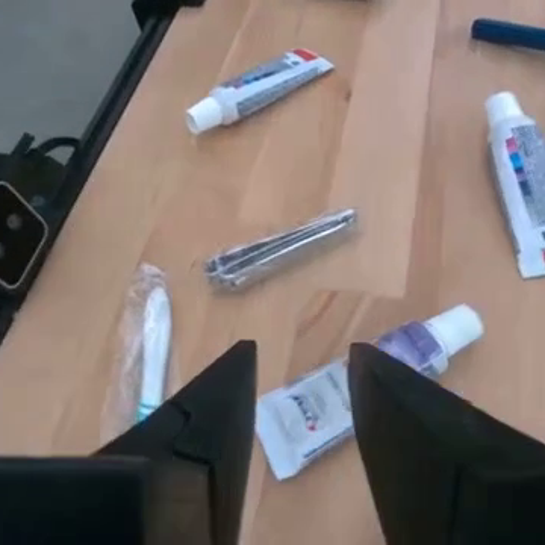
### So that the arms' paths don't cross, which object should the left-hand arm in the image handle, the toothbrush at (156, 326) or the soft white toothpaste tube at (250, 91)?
The toothbrush

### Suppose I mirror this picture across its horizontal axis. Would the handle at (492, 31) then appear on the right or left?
Right

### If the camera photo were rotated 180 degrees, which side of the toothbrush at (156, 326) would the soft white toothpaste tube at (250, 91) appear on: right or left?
Left

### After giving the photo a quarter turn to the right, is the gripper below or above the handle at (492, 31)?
Above

